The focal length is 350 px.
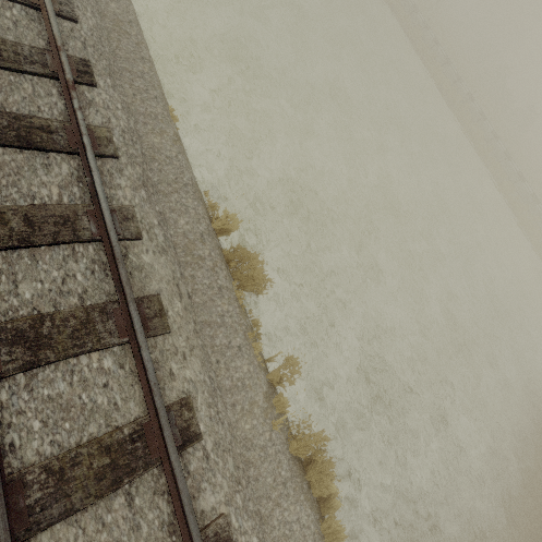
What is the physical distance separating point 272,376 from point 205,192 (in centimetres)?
382

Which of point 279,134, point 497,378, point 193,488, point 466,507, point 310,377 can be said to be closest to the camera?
point 193,488

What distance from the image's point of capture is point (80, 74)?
17.7 ft

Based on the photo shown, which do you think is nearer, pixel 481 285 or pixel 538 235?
pixel 481 285

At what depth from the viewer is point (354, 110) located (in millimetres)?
15404

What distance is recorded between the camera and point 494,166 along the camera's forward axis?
2609cm

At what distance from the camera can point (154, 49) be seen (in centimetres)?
878

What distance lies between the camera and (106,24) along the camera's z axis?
6.47 meters

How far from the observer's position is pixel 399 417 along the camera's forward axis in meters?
8.57

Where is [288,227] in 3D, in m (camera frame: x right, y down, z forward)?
(0.45, -1.17, 9.08)

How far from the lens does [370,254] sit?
11003 millimetres

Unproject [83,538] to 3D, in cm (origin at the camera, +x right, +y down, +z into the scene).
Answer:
(-180, 255, 351)

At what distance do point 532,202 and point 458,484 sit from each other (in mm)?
26569

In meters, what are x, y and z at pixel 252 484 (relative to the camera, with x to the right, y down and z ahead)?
(-0.25, 2.87, 4.90)

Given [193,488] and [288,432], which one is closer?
[193,488]

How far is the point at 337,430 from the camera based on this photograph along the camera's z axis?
23.8ft

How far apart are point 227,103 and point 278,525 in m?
9.69

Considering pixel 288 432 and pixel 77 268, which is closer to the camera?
pixel 77 268

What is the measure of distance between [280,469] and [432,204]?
14578 mm

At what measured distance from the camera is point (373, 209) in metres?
12.5

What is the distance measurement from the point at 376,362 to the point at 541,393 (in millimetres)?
10163

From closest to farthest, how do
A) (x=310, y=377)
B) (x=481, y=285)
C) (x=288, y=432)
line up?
(x=288, y=432) → (x=310, y=377) → (x=481, y=285)
